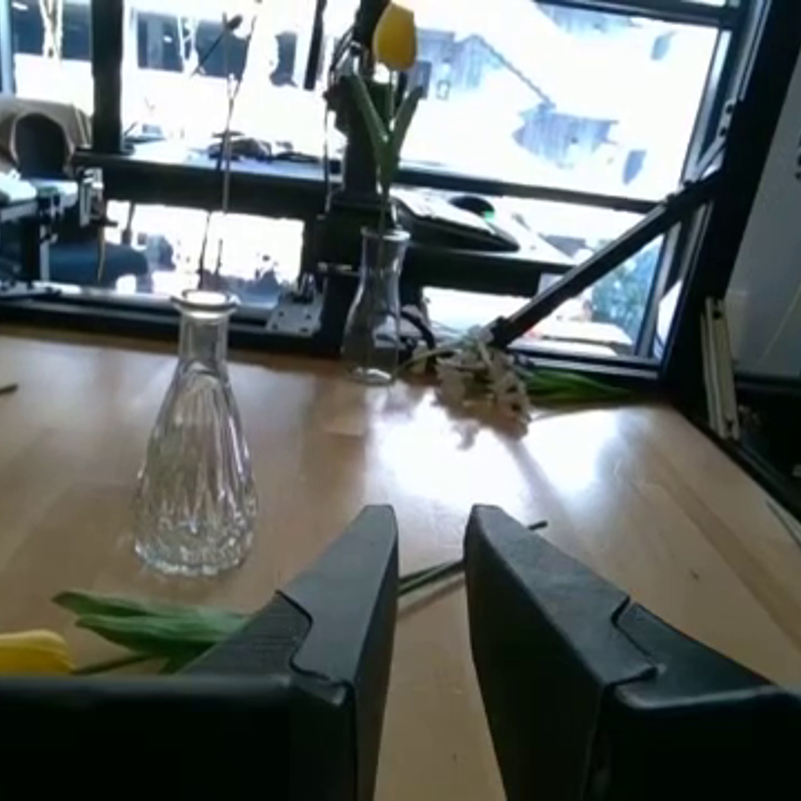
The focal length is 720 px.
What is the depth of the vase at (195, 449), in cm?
37.9
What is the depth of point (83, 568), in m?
0.376
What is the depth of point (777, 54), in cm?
65.7
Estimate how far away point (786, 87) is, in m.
0.667
